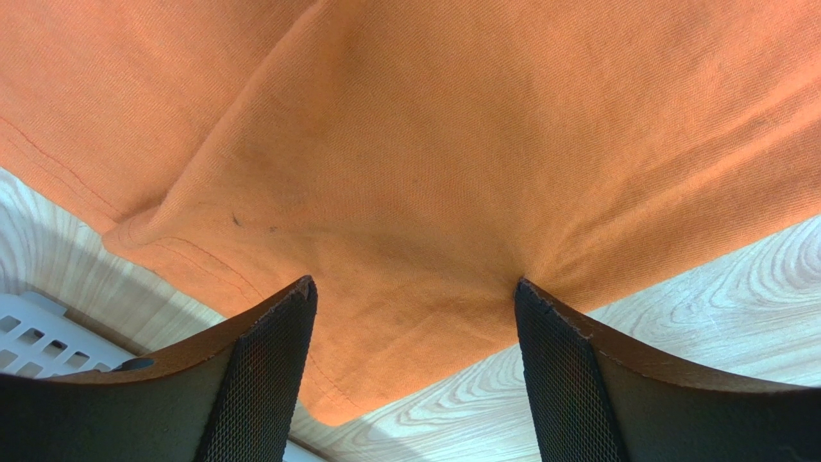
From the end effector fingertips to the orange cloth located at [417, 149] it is 5.3 centimetres.
